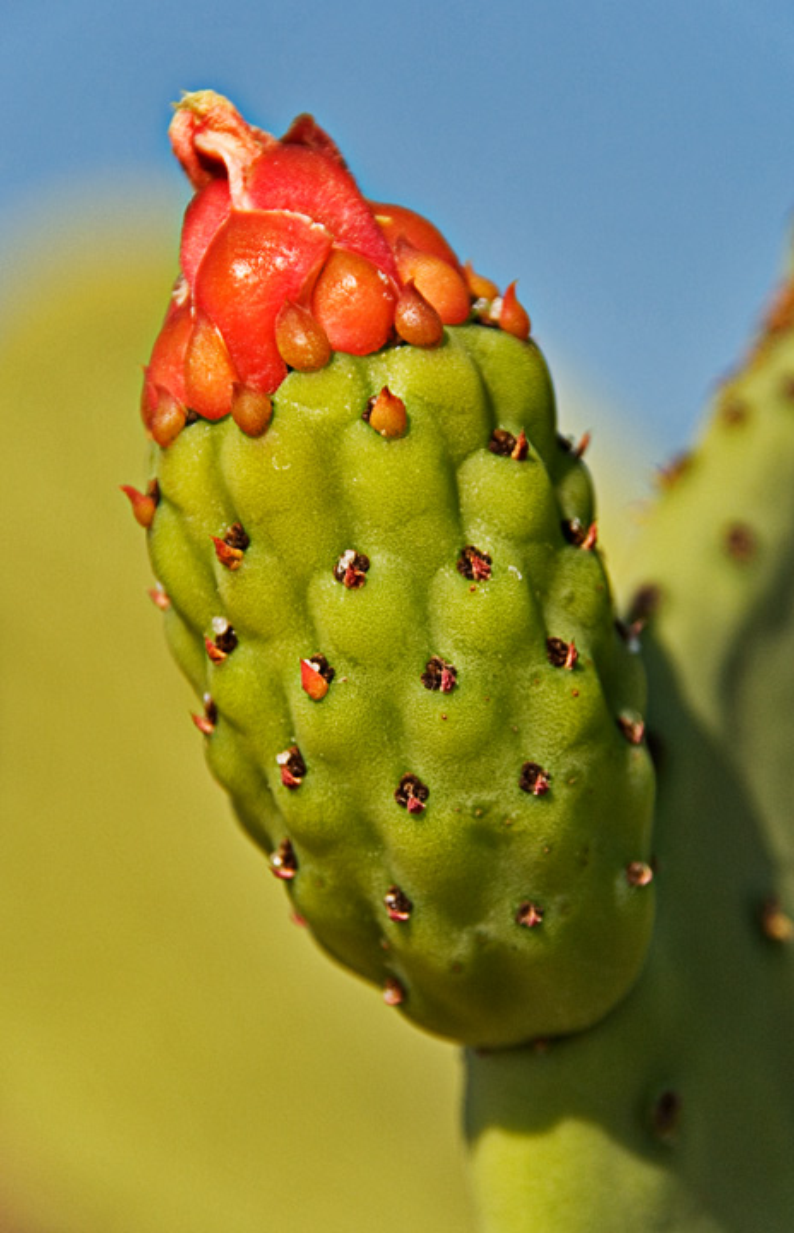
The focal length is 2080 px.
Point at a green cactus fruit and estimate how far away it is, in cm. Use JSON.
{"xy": [394, 595], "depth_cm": 14.2}
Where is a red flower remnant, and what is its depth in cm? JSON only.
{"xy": [284, 266], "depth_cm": 14.2}
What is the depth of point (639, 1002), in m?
0.174
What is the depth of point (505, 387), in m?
0.147
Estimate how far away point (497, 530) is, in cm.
14.6
